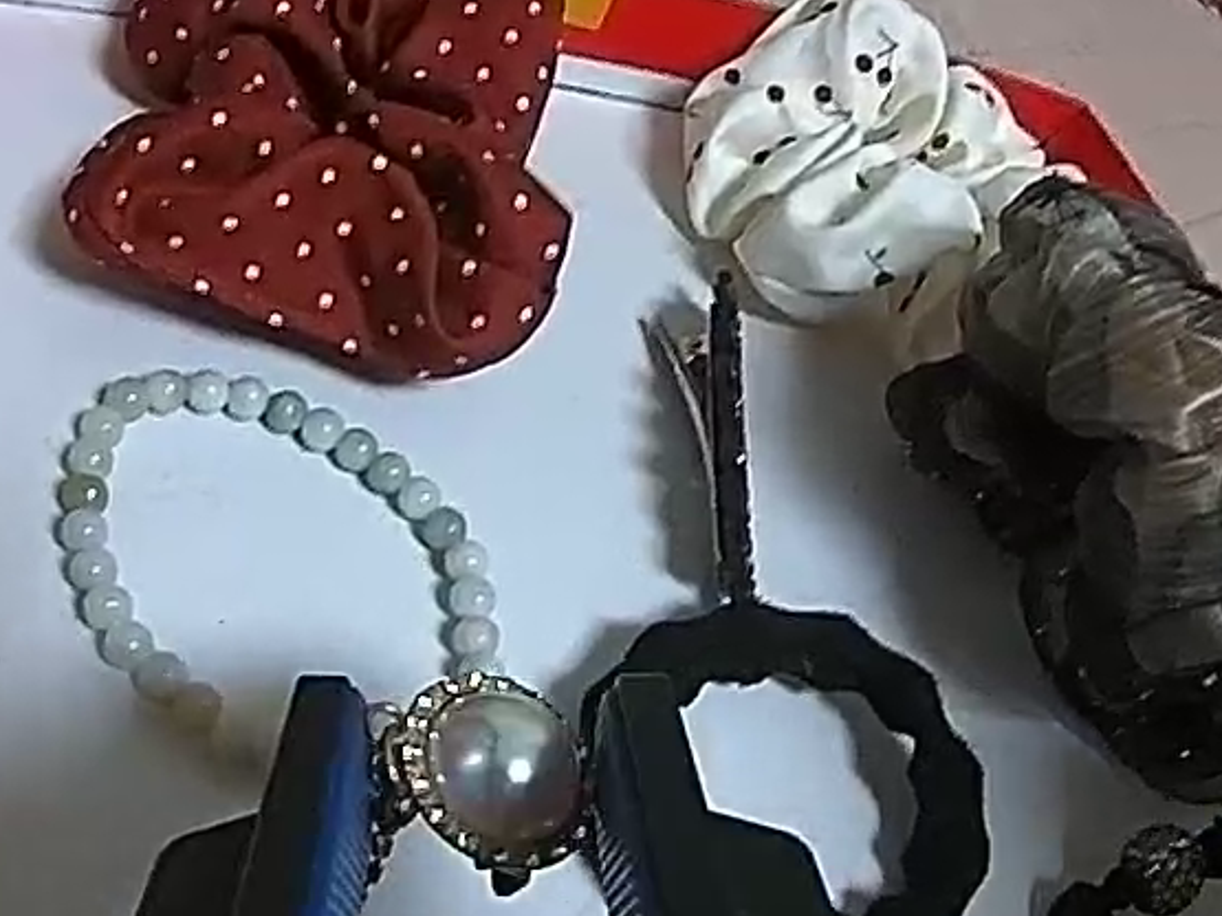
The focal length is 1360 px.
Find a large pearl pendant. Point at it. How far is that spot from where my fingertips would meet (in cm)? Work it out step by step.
Where the fingertips would meet: at (488, 722), depth ≈ 13.1 cm
Large pearl pendant: at (481, 760), depth ≈ 10.9 cm
Ahead = object depth − fingertip depth = 10.9 − 13.1 = -2.2 cm
Right of the fingertips ≈ -0.1 cm
Down from the fingertips ≈ -0.2 cm
Straight-line distance = √(ahead² + right² + down²) = √((-2.2)² + (-0.1)² + (-0.2)²) = 2.2 cm
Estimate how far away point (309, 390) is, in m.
0.19
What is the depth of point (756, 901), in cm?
8.6
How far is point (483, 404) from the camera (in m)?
0.20
